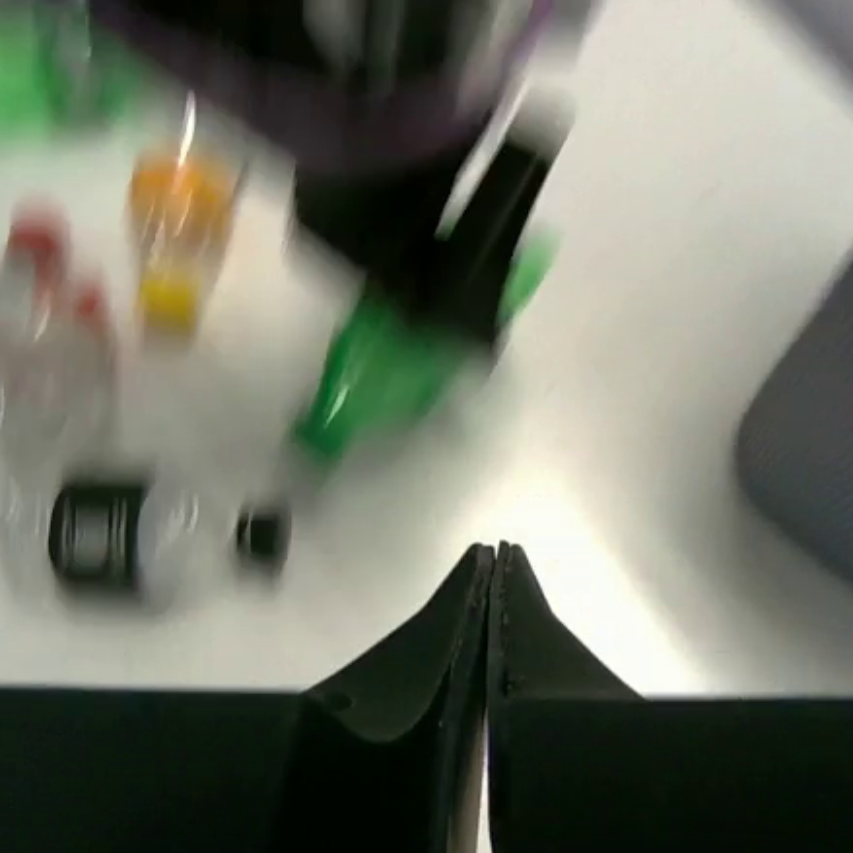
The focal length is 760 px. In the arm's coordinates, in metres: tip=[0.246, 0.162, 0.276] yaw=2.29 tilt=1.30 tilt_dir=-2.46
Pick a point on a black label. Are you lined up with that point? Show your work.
Black label: at (94, 519)
Spot straight below the gripper: (452, 715)
Error right in the picture: about -0.170 m
Error up in the picture: about 0.076 m
Picture right, in the arm's axes = (cos(yaw), sin(yaw)) = (cos(2.29), sin(2.29)) = (-0.659, 0.752)
Picture up, in the arm's axes = (-sin(yaw), cos(yaw)) = (-0.752, -0.659)
Move = error right * picture right + error up * picture up = -0.170 * (-0.659, 0.752) + 0.076 * (-0.752, -0.659) = (0.055, -0.178) m
Target = tip + move = (0.246, 0.162) + (0.055, -0.178) = (0.301, -0.016) m
Distance to move = sqrt(0.055^2 + (-0.178)^2) = 0.186 m
Lined up (within 0.02 m)? 0.186 >= 0.02, so no
